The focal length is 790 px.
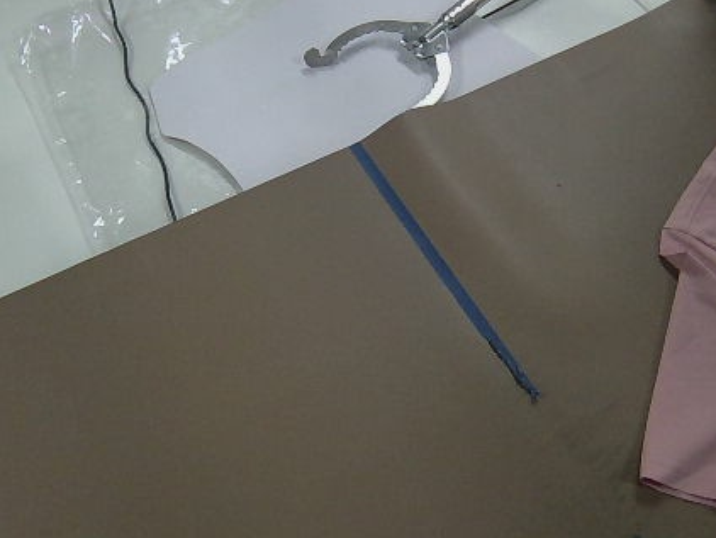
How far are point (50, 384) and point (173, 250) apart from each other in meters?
0.131

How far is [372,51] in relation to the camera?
2.755ft

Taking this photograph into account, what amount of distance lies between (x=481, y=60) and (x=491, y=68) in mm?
15

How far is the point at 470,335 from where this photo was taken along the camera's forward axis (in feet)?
1.828

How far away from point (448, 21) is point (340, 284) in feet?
1.245

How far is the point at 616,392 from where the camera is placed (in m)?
0.535

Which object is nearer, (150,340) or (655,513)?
(655,513)

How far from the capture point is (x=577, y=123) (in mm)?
655

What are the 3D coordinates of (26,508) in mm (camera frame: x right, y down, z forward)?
(-212, 153, 497)

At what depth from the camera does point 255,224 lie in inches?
23.85

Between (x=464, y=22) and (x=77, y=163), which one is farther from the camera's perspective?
(x=464, y=22)

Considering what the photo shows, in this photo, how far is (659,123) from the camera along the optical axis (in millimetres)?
655

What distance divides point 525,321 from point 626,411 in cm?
9.1

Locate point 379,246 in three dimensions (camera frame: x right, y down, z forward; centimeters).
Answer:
(1.6, -1.7, 59.6)

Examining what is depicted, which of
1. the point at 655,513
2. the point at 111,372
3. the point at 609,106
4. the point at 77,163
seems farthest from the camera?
the point at 77,163

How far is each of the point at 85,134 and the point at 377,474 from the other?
0.482m

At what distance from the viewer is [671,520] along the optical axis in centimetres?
49.2

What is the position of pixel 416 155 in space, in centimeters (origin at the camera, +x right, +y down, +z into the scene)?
(4.7, -9.1, 63.8)

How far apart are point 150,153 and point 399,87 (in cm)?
25.9

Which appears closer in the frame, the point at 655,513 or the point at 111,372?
the point at 655,513

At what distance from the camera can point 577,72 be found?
0.684 metres

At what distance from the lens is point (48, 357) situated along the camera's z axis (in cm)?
55.0

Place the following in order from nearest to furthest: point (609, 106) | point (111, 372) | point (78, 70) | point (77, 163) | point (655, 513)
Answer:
point (655, 513) → point (111, 372) → point (609, 106) → point (77, 163) → point (78, 70)
